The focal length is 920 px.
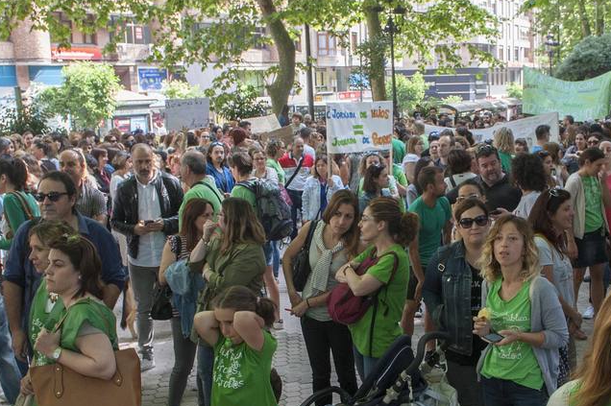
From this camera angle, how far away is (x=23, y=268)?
20.8ft

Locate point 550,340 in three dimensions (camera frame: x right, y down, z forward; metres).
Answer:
(1.20, 0.67, 4.41)

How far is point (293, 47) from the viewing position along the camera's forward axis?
22.7 metres

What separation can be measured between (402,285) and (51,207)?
2.52 m

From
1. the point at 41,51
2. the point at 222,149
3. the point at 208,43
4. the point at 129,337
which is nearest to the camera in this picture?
the point at 129,337

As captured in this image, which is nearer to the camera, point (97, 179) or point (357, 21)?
point (97, 179)

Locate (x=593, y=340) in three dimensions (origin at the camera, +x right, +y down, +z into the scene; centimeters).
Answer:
(83, 40, 260)

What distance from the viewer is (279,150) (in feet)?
46.7

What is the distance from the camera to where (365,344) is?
18.7ft

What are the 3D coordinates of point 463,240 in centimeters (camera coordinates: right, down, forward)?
(90, 21, 517)

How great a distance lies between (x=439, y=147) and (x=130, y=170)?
4124 mm

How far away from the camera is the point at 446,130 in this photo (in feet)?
53.1

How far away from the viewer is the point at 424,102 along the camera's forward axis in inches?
1924

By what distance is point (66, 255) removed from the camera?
14.5 feet

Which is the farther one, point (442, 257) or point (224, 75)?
point (224, 75)

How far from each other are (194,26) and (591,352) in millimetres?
25304

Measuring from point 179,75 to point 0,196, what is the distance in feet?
47.2

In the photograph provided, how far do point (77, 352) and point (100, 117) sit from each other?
3789 centimetres

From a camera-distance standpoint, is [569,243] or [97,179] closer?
[569,243]

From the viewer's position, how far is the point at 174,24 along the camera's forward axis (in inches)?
891

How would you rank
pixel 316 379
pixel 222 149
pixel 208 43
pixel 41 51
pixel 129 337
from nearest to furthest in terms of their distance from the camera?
pixel 316 379
pixel 129 337
pixel 222 149
pixel 208 43
pixel 41 51

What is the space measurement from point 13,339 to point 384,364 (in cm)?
280

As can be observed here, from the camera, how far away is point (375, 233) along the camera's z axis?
5581 millimetres
